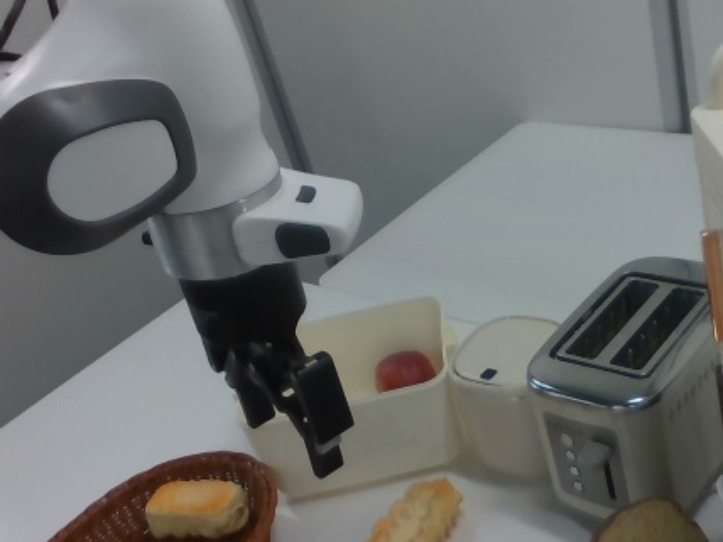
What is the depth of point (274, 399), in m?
0.69
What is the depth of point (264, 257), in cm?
62.7
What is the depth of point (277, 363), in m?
0.67
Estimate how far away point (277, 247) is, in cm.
62.4
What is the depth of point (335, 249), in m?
0.63
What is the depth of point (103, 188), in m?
0.53
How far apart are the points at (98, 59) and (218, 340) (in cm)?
20.0
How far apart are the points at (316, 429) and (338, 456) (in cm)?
4.8
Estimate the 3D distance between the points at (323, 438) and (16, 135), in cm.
26.9
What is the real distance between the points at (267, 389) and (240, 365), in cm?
4.2
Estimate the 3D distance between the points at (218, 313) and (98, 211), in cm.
13.1
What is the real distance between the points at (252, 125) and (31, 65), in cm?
12.5
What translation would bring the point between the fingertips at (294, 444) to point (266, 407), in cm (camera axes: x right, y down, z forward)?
-2.7, -2.5, 2.6
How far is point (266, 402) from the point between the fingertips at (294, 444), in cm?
4.6
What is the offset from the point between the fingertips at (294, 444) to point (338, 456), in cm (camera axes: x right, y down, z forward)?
3.9, 0.3, -4.4
